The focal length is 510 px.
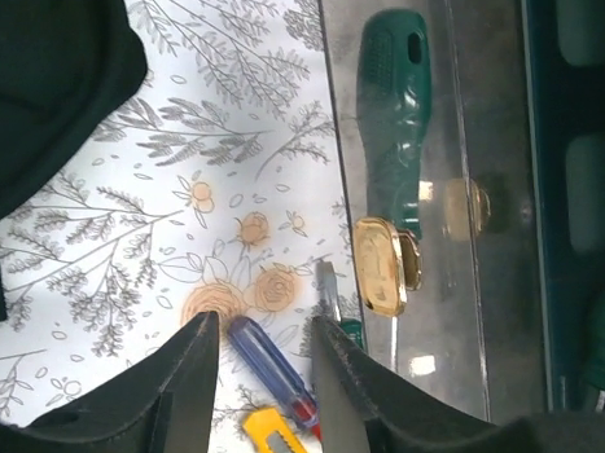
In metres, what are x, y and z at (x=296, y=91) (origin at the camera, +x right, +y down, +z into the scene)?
(-0.004, -0.081, 0.312)

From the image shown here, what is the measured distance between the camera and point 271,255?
0.306 m

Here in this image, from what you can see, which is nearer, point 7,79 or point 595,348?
point 7,79

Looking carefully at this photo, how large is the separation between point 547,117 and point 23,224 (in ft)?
0.926

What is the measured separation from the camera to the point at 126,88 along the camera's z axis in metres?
0.251

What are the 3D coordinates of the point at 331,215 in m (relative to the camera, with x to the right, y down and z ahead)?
(0.018, -0.007, 0.326)

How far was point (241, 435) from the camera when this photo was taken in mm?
299

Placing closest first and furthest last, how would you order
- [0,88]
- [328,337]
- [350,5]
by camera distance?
[328,337]
[0,88]
[350,5]

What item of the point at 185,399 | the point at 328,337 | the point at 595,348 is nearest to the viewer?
the point at 185,399

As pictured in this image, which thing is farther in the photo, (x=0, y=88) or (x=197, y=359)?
(x=0, y=88)

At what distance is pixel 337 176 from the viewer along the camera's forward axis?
32.8cm

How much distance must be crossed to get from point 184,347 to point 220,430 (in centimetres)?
20.7

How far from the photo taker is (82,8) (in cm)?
23.8

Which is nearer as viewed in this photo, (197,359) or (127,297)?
(197,359)

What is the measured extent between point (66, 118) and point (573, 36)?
0.268 meters

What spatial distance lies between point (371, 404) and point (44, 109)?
0.690 feet

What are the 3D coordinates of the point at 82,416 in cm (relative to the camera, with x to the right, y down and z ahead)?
(-3.2, 2.8, 7.0)

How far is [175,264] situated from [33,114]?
0.338 feet

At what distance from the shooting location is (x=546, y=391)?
0.304 meters

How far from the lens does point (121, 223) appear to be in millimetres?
263

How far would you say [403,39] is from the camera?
0.687 ft

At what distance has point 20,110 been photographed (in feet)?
0.721

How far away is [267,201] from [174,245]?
0.204ft
